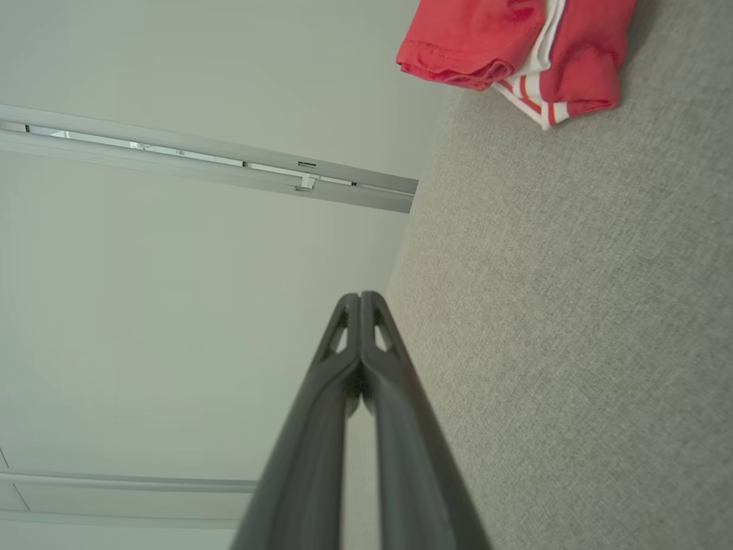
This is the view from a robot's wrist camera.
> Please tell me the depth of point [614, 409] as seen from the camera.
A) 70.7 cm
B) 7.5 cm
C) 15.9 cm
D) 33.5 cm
C) 15.9 cm
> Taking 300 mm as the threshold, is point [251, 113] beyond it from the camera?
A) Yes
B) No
A) Yes
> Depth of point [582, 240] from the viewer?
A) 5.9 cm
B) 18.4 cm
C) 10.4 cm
B) 18.4 cm
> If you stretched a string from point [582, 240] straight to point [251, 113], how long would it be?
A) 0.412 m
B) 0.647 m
B) 0.647 m
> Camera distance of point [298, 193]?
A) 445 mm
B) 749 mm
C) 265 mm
B) 749 mm
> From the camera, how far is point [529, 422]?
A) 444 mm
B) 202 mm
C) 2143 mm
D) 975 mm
B) 202 mm
